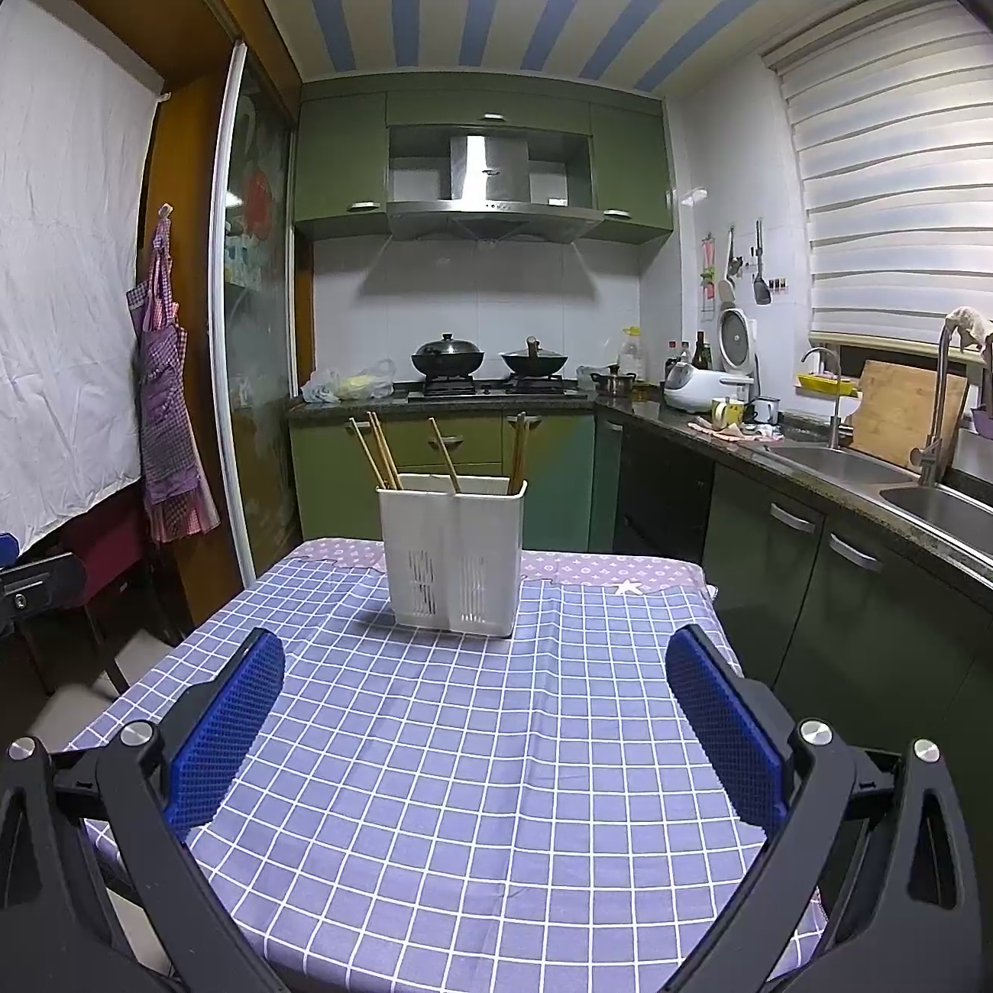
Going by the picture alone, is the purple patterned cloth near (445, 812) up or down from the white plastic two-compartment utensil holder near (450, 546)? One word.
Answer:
down
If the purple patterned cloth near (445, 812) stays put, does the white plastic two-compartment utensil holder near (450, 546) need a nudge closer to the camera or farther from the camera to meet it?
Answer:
closer
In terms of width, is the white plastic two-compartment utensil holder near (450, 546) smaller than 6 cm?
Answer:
no
